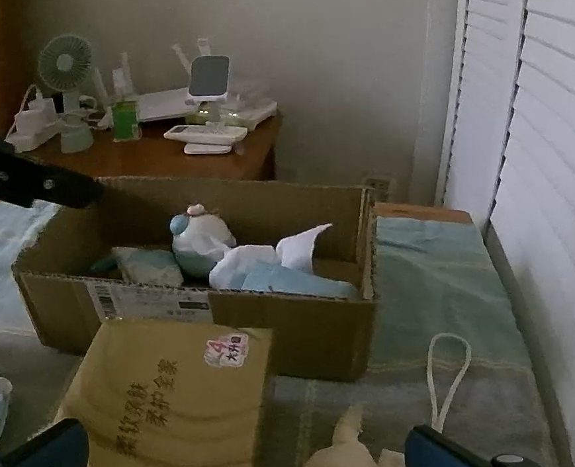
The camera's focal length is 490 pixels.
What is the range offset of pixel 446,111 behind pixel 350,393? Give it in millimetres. 648
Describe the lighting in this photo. Dim, with muted colours
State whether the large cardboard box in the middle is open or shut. The cardboard box is open at the top, with items visible inside.
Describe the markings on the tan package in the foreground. It has dark Chinese characters printed on it and a pink and white logo near its upper right corner.
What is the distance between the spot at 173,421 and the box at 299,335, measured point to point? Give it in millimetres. 97
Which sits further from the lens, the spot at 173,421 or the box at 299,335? box
